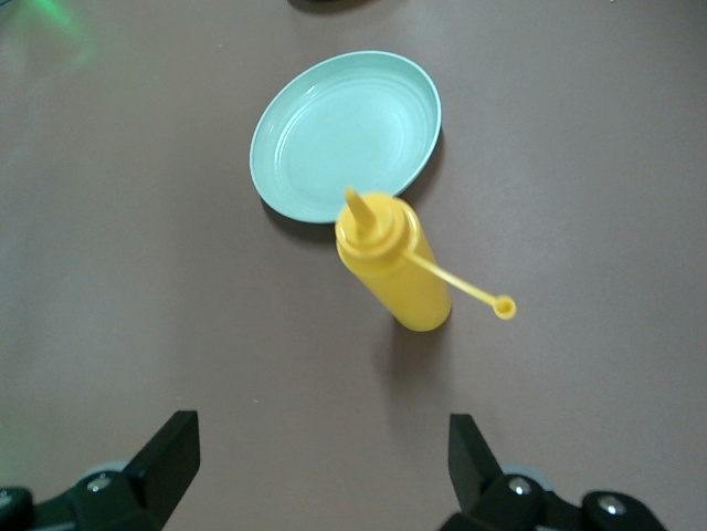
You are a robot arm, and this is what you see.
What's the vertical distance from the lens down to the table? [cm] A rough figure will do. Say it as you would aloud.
thirty-four centimetres
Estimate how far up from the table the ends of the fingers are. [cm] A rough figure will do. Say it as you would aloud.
eighteen centimetres
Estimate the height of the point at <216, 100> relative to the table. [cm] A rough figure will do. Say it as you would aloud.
zero centimetres
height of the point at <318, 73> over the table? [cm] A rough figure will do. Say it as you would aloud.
two centimetres
